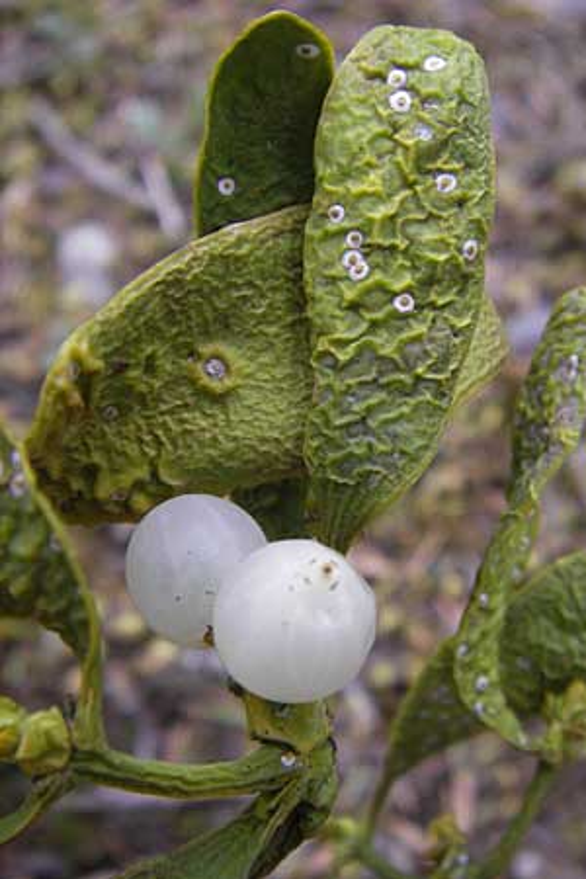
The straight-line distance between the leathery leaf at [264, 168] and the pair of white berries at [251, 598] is 2.7cm.
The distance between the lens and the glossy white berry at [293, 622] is 9.2cm.
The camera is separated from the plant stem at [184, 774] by 9.8cm.
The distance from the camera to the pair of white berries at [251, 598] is 9.3cm.
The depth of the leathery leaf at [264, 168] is 10.6cm.
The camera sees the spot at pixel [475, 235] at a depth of 10.1cm.
